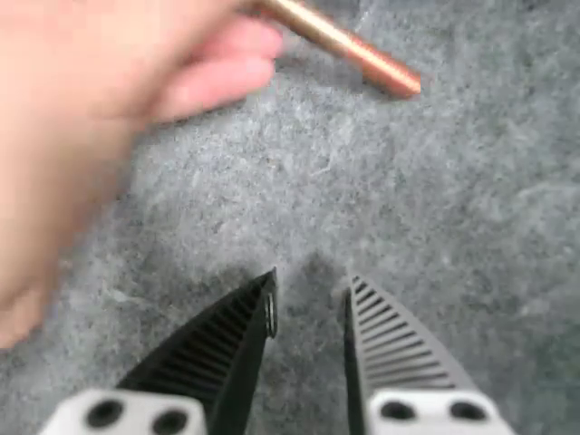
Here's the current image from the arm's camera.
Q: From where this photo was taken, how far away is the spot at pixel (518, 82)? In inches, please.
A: 5.0 inches
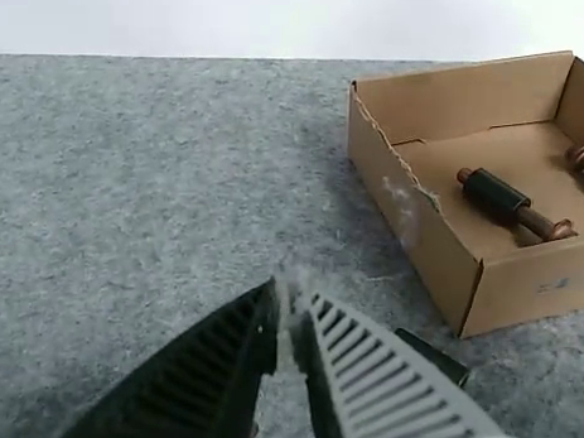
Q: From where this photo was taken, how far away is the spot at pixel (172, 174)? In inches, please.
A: 13.7 inches
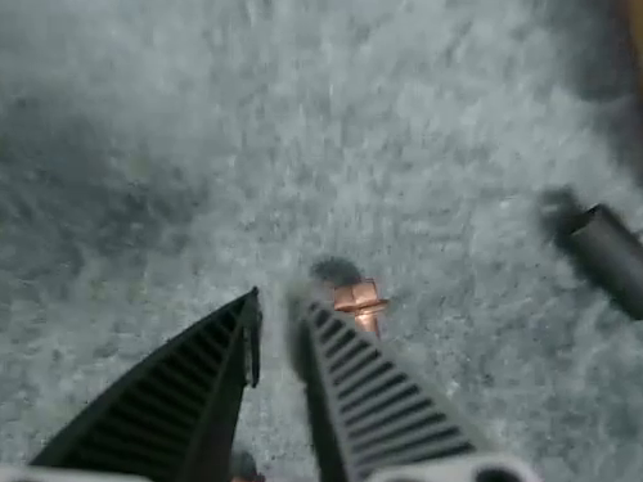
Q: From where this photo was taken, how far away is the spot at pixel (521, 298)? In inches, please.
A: 7.6 inches
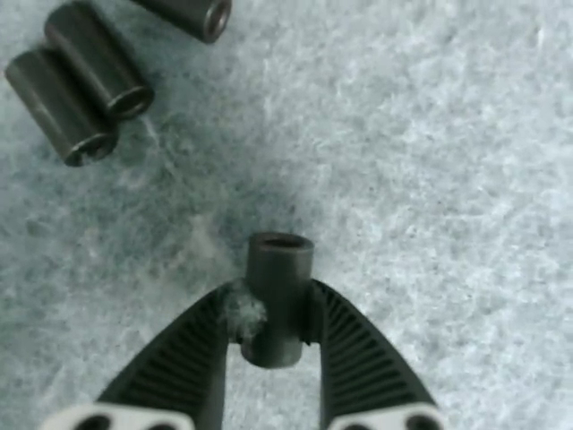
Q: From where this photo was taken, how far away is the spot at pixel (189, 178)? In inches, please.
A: 5.5 inches
